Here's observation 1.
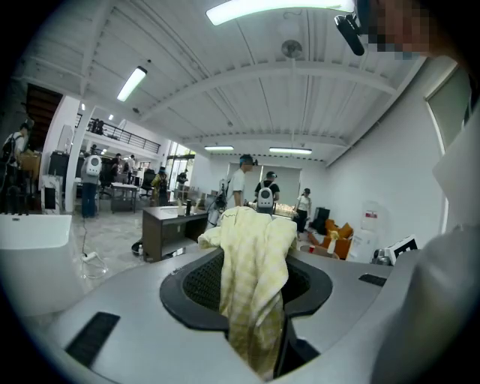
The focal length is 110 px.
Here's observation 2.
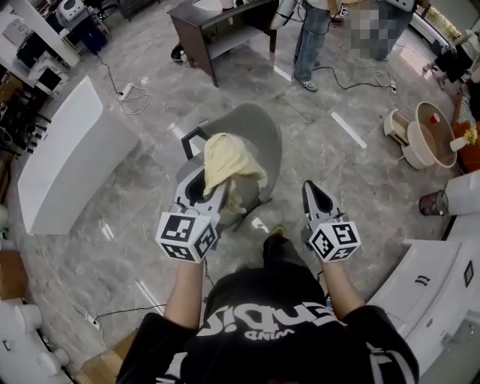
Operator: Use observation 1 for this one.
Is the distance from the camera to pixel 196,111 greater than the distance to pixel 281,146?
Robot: Nope.
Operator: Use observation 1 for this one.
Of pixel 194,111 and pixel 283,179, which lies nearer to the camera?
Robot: pixel 194,111
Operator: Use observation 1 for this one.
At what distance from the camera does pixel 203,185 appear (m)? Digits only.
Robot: 5.1
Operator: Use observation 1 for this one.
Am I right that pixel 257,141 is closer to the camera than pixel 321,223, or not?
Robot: Nope.
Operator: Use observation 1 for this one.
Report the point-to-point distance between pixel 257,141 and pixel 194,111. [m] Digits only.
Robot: 2.1
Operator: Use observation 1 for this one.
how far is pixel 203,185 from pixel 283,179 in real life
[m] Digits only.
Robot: 3.5
